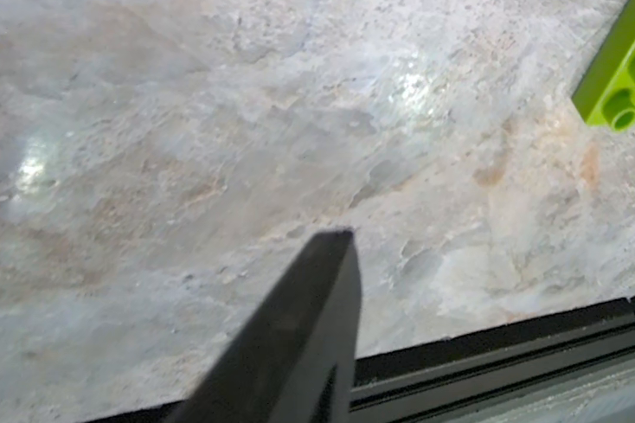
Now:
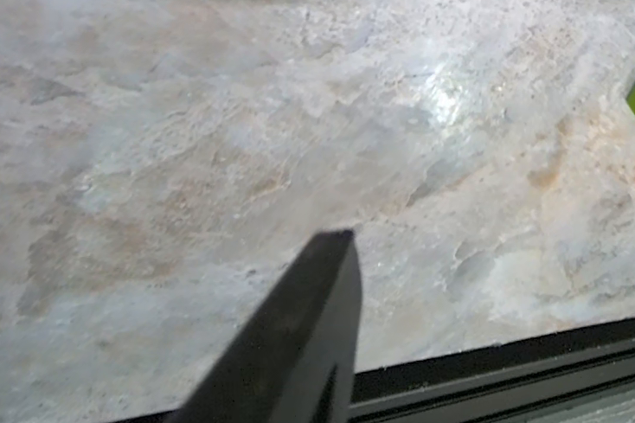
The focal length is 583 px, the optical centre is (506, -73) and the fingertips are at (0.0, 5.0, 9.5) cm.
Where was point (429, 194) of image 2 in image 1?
[373, 194]
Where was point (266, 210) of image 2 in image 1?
[201, 215]
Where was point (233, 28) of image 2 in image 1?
[159, 34]
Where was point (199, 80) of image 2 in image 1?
[125, 87]
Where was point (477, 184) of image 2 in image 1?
[423, 183]
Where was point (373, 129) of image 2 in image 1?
[312, 132]
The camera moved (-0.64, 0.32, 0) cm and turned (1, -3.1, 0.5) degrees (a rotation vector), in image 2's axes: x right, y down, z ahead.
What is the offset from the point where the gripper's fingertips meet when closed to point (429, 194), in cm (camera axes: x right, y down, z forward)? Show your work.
In image 1: (373, 194)
Lens distortion: small
Without the rotation = (373, 194) rotated by (-1, 3.1, -0.5) degrees = (407, 204)
Disparity in x = 407 - 429 = -22 px
Pixels from centre = 407 - 506 = -99 px
Depth = (focal length * move right - pixels from centre * move ahead) / disparity = (583 * (-0.64) - (-99) * 0) / (-22) = (-373.12 - 0) / (-22) = -373.12 / (-22) = 17.0 cm
Right of the camera ~ -2.2 cm
Down from the camera ~ 7.3 cm
From the fingertips = (right, down, depth) - fingertips = (-2.2, 7.3, 17.0) - (0.0, 5.0, 9.5) = (-2.2, 2.3, 7.5) cm
Between the fingers? no
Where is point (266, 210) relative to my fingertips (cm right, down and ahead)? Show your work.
In image 1: (201, 215)
Lens distortion: small
Without the rotation = (201, 215) rotated by (-1, 3.1, -0.5) degrees = (240, 222)
Disparity in x = 240 - 266 = -26 px
Pixels from centre = 240 - 506 = -266 px
Depth = (focal length * move right - pixels from centre * move ahead) / disparity = (583 * (-0.64) - (-266) * 0) / (-26) = (-373.12 - 0) / (-26) = -373.12 / (-26) = 14.4 cm
Right of the camera ~ -5.9 cm
Down from the camera ~ 6.5 cm
From the fingertips = (right, down, depth) - fingertips = (-5.9, 6.5, 14.4) - (0.0, 5.0, 9.5) = (-5.9, 1.5, 4.9) cm
Between the fingers? no
